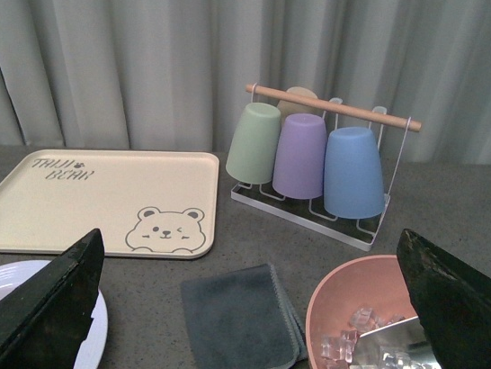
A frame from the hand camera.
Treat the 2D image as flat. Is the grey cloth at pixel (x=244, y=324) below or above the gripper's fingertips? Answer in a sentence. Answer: In the 2D image, the grey cloth at pixel (x=244, y=324) is below the gripper's fingertips.
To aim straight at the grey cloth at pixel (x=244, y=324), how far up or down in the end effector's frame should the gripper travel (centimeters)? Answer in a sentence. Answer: In the tool frame, the up-or-down offset from the tool line to the grey cloth at pixel (x=244, y=324) is 28.7 cm down.
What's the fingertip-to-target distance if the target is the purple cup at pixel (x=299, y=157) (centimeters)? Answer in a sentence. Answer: The purple cup at pixel (x=299, y=157) lies roughly 40.0 cm from the fingertips.
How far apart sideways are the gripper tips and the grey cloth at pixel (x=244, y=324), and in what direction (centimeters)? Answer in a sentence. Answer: The left/right gap between the gripper fingers and the grey cloth at pixel (x=244, y=324) measures 2.5 cm to the right.
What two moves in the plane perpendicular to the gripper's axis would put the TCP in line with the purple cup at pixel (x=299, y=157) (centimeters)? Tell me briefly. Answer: Go 10.8 cm to the right and 17.4 cm down.
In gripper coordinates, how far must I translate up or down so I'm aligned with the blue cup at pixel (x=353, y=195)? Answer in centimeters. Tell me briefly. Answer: It's 20.0 cm down in the gripper's frame.
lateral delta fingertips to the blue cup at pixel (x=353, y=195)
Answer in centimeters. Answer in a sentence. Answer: The off-center distance of the blue cup at pixel (x=353, y=195) from the gripper centerline is 16.9 cm to the right.
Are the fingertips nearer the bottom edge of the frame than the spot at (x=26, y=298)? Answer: No.
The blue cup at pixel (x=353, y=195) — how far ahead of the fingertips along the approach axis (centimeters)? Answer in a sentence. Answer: The along-axis distance from the fingertips to the blue cup at pixel (x=353, y=195) works out to 29.4 cm.
